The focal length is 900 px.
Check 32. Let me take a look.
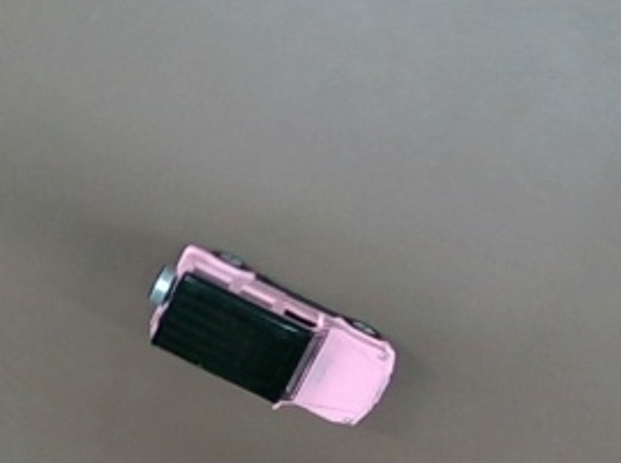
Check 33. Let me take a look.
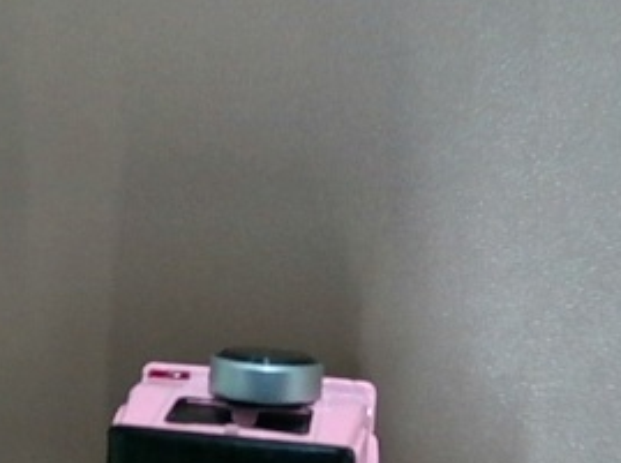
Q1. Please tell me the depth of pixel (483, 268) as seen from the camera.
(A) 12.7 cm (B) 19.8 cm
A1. B

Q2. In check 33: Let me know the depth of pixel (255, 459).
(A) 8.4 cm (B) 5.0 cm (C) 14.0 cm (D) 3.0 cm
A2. C

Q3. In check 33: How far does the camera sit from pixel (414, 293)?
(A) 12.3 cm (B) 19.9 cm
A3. B

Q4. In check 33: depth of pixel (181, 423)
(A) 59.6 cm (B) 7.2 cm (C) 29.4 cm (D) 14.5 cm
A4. D

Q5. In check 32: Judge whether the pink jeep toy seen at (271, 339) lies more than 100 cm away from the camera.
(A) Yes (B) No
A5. B

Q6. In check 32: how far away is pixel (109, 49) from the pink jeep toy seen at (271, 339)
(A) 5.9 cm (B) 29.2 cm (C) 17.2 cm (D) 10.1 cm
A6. C

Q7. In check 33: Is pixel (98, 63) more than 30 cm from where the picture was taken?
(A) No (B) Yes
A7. A

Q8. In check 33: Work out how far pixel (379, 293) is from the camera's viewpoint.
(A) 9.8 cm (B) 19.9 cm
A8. B

